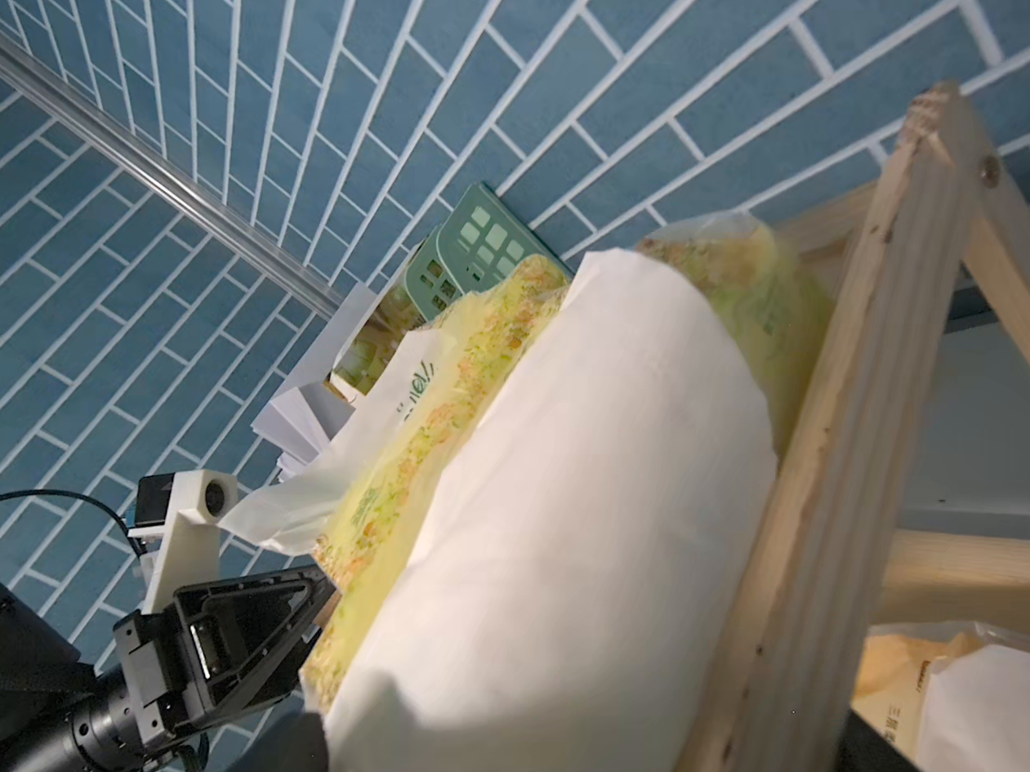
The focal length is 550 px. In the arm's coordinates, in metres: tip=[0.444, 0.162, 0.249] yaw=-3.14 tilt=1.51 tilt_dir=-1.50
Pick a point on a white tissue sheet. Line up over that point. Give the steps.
White tissue sheet: pixel (510, 720)
Where the gripper would land: (551, 728)
Error right in the image ≈ 0.008 m (measured parallel to the ground, though from here the point appears left of the landing spot)
Error up in the image ≈ -0.009 m
Image right, in the arm's axes = (cos(yaw), sin(yaw)) = (cos(-3.14), sin(-3.14)) = (-1.000, -0.002)
Image up, in the arm's axes = (-sin(yaw), cos(yaw)) = (0.002, -1.000)
Move = error right · image right + error up · image up = 0.008 · (-1.000, -0.002) + (-0.009) · (0.002, -1.000) = (-0.008, 0.009) m
Target = tip + move = (0.444, 0.162) + (-0.008, 0.009) = (0.436, 0.171) m
Distance to move = √((-0.008)² + 0.009²) = 0.012 m
Lined up to begin with (within 0.02 m)? 0.012 < 0.02, so yes
